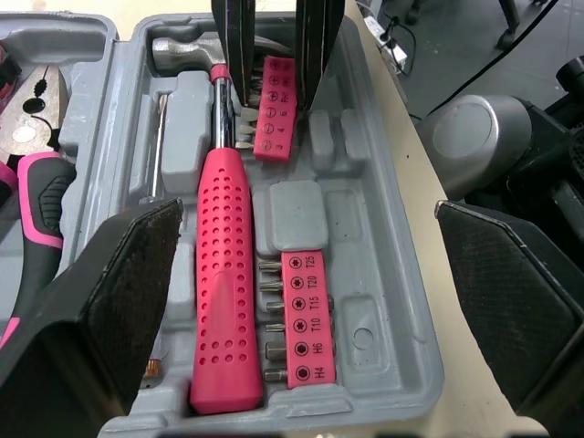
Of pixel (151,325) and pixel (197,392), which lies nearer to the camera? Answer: Pixel (151,325).
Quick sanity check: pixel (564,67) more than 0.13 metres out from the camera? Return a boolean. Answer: True
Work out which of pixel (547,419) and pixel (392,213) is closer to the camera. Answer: Pixel (547,419).
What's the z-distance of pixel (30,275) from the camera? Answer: 0.131 metres.
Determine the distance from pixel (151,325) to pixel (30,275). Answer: 0.087 metres.
